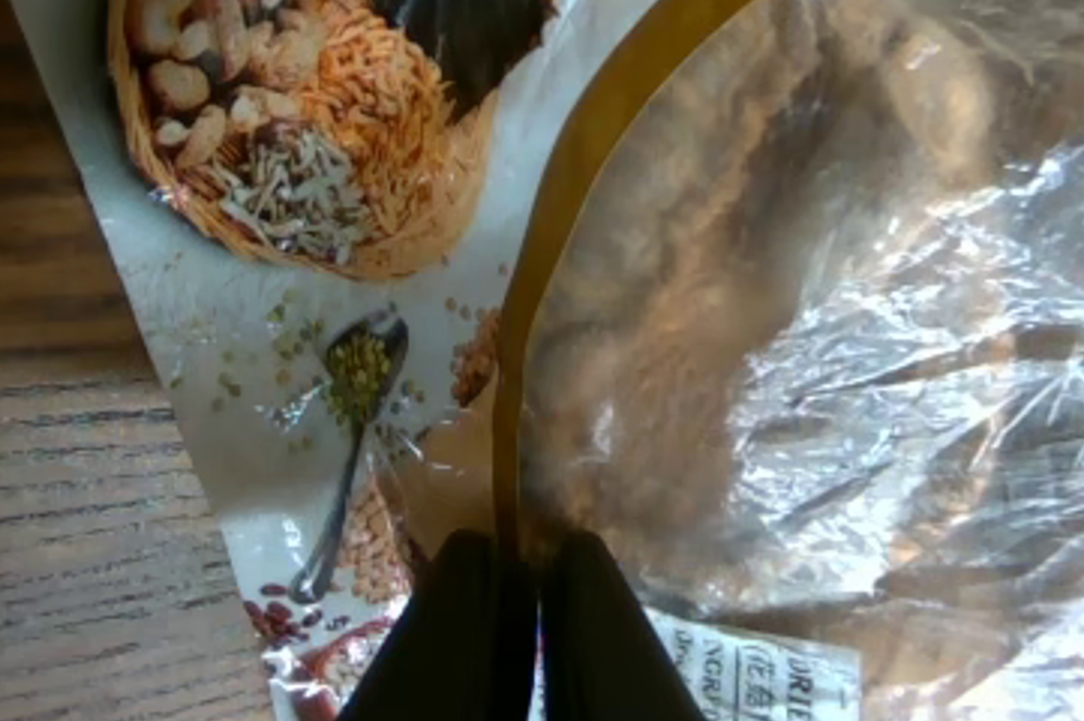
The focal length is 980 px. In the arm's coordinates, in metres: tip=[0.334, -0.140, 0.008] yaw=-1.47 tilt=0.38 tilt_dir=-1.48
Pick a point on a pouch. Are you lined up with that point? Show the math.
Pouch: at (899, 211)
Going straight down, the gripper lands at: (454, 498)
Gap right in the image ≈ 0.054 m
Gap up in the image ≈ 0.027 m
Image right, in the arm's axes = (cos(yaw), sin(yaw)) = (cos(-1.47), sin(-1.47)) = (0.101, -0.995)
Image up, in the arm's axes = (-sin(yaw), cos(yaw)) = (0.995, 0.101)
Move = gap right · image right + gap up · image up = 0.054 · (0.101, -0.995) + 0.027 · (0.995, 0.101) = (0.032, -0.051) m
Target = tip + move = (0.334, -0.140) + (0.032, -0.051) = (0.366, -0.191) m
Length of the move = √(0.032² + (-0.051)²) = 0.060 m
Lined up (within 0.02 m)? 0.060 ≥ 0.02, so no
